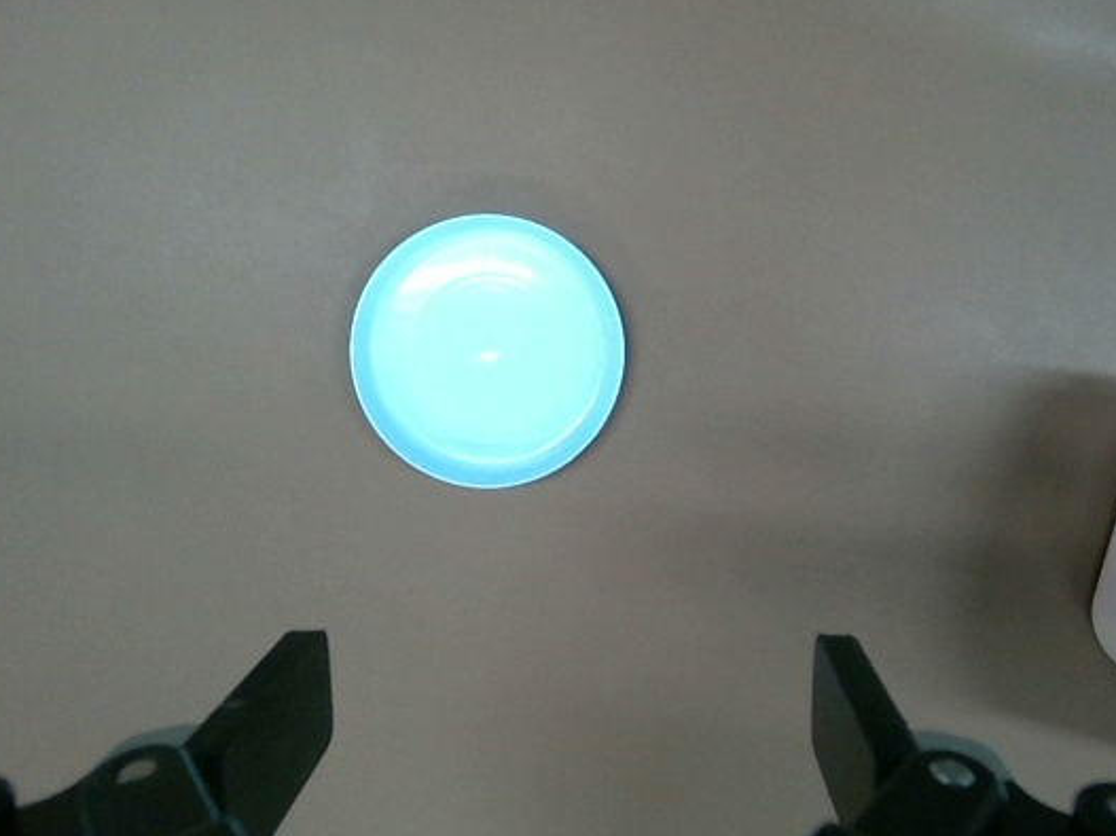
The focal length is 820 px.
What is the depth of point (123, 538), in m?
0.57
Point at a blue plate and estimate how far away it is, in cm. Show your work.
Pixel: (486, 350)
Endpoints: (350, 351), (623, 351)
Size in pixels = 623 - 350 = 273 px
Real size ≈ 18.5 cm
Distance = focal length · real size / size in pixels = 820 · 18.5 / 273 = 55.6 cm
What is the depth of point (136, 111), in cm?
56.0
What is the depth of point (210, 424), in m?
0.57
